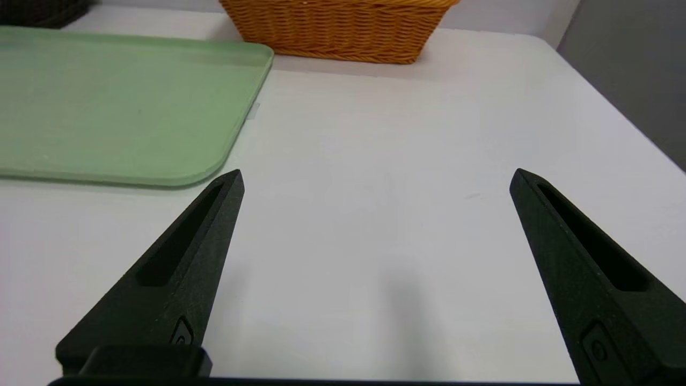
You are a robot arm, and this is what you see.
depth reading for the spot at (36, 318): 0.184 metres
depth at the spot at (590, 42): 0.572 metres
the spot at (501, 27) depth estimate: 0.567 metres
additional distance the spot at (217, 357) beyond the spot at (117, 301): 0.107 metres
the spot at (411, 114) depth estimate: 0.362 metres
camera depth of the spot at (325, 295): 0.204 metres
the spot at (325, 295) → the spot at (411, 114) length: 0.228 metres
